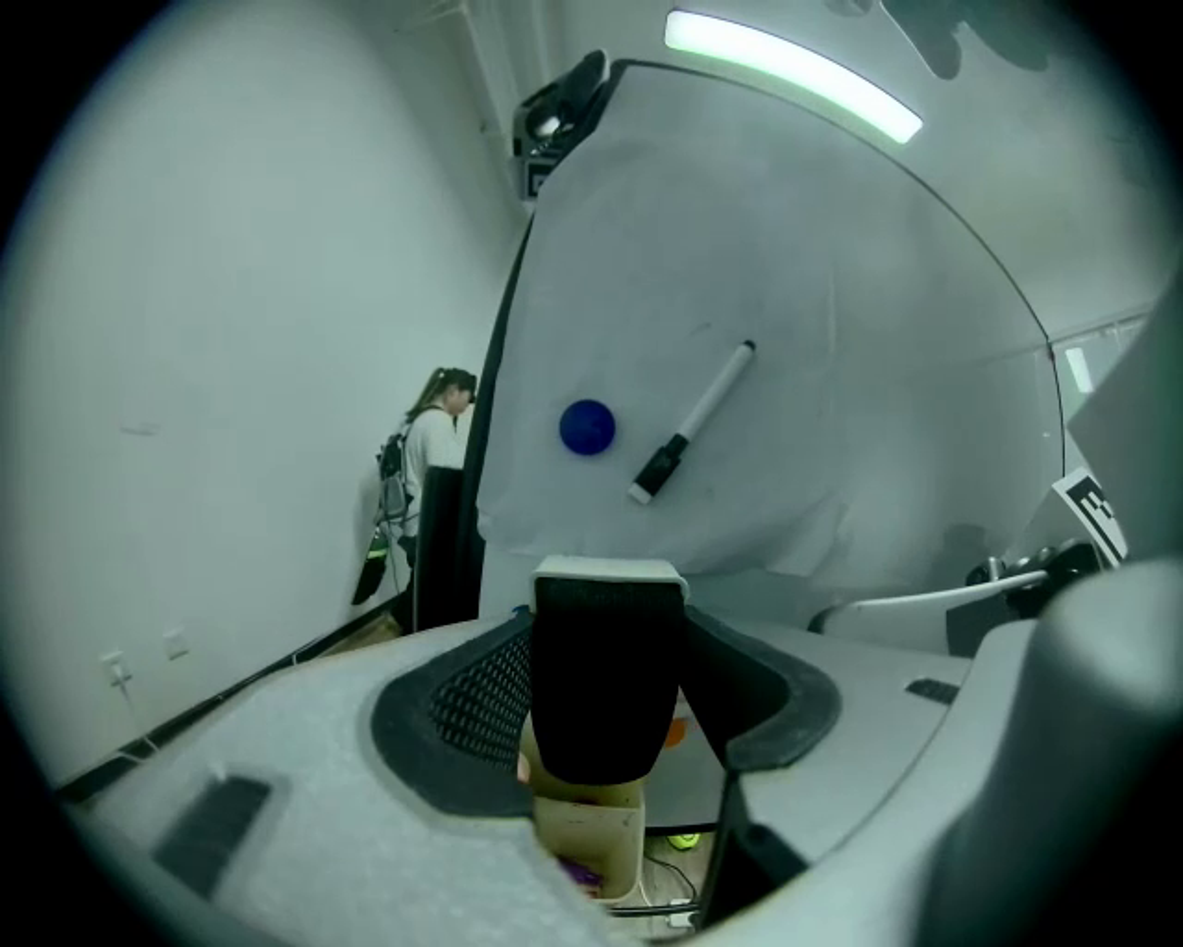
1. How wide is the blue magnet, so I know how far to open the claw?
29 mm, roughly.
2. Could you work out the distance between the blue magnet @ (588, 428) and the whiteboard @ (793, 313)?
Roughly 154 mm.
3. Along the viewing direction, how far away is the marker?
Somewhere near 144 mm.
